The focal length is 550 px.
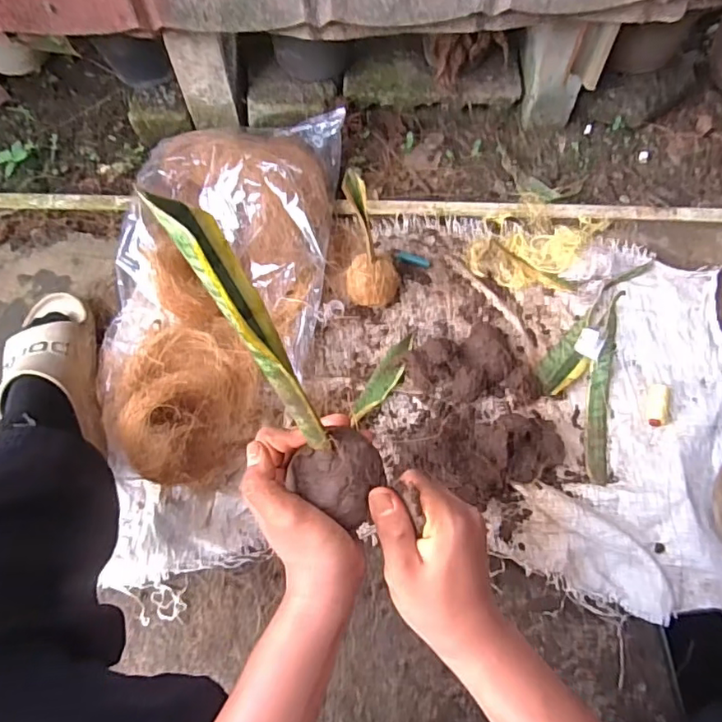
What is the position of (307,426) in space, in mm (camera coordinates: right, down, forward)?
(-34, 41, 347)

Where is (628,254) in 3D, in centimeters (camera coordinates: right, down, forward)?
(40.0, -15.9, 82.8)

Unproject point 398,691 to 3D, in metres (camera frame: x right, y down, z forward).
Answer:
(0.042, 0.375, 0.628)

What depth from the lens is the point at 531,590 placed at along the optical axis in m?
0.660

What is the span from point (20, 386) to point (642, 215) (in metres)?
0.908

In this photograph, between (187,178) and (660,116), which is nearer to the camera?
(187,178)

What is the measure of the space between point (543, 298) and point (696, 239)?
10.50 inches

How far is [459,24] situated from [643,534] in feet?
2.155

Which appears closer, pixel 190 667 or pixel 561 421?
pixel 190 667

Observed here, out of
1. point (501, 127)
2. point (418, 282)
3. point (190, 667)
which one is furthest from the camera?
point (501, 127)

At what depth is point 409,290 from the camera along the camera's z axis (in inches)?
32.48

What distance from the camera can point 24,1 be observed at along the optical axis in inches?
25.56

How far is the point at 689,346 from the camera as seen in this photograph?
785 mm

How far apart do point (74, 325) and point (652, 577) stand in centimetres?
79.8

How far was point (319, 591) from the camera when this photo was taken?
0.340 meters

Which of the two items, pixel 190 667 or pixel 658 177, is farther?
pixel 658 177

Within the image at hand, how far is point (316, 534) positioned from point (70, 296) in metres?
0.630

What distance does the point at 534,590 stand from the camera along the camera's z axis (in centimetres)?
65.9

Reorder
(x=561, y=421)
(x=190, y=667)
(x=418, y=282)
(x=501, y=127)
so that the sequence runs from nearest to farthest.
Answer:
(x=190, y=667) → (x=561, y=421) → (x=418, y=282) → (x=501, y=127)

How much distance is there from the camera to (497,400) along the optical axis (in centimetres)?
75.6

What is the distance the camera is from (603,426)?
739 mm

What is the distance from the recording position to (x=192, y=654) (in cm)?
64.8

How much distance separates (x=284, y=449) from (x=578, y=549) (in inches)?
18.15
